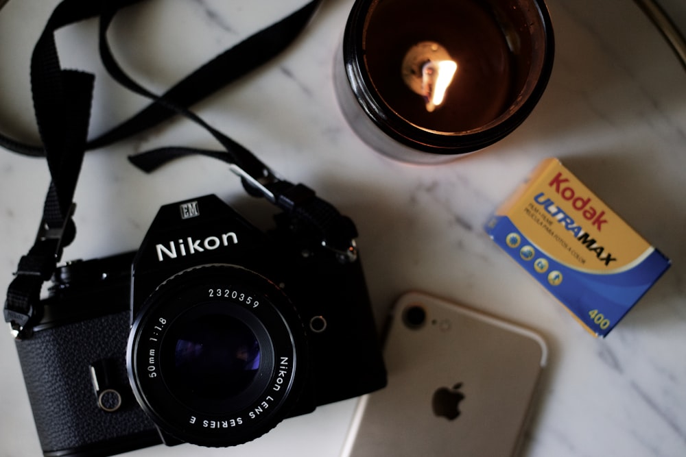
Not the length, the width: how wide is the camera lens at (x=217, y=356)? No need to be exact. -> 6 cm
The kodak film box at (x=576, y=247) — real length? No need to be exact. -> 6 cm
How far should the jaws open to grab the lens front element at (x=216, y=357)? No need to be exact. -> 3 cm
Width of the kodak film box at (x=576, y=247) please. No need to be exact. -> 4 cm
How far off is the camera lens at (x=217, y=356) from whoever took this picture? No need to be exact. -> 30 cm
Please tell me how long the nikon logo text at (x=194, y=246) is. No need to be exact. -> 3 cm
